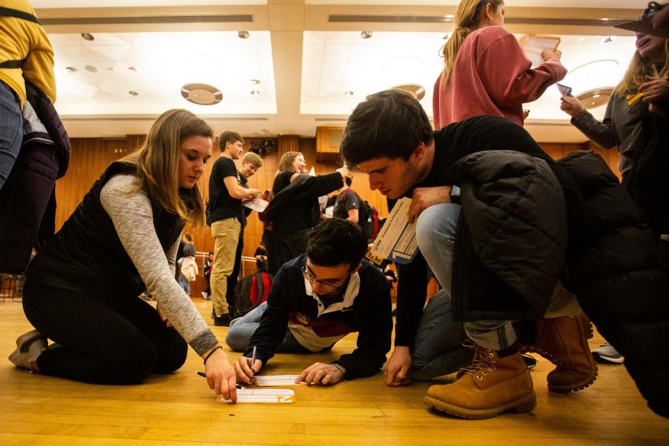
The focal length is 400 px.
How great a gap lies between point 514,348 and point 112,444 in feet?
2.85

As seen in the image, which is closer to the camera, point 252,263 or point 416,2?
point 416,2

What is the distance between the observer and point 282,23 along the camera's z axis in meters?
3.94

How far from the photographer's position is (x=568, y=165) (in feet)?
3.05

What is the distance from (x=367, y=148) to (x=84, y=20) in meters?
4.21

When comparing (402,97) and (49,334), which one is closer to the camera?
(402,97)

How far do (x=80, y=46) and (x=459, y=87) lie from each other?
4.87 metres

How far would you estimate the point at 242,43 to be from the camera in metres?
4.57

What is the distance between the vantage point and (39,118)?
1156mm

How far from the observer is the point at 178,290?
108cm

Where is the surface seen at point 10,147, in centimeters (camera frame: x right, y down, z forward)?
(-81, -19, 101)

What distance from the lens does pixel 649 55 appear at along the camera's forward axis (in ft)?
4.95

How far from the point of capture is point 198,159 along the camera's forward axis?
134 cm

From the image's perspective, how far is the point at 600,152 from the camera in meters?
7.23

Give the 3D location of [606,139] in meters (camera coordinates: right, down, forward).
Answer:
(1.21, -0.37, 1.79)

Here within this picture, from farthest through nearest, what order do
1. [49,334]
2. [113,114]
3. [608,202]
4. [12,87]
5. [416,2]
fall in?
[113,114]
[416,2]
[49,334]
[12,87]
[608,202]

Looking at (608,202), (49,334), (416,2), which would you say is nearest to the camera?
(608,202)

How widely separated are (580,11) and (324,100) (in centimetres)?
342

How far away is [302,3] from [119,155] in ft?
17.7

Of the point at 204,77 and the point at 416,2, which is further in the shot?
the point at 204,77

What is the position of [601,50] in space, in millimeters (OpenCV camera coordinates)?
(3123, -2016, 4723)

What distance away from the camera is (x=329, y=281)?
1292 millimetres

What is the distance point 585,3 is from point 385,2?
6.00 ft
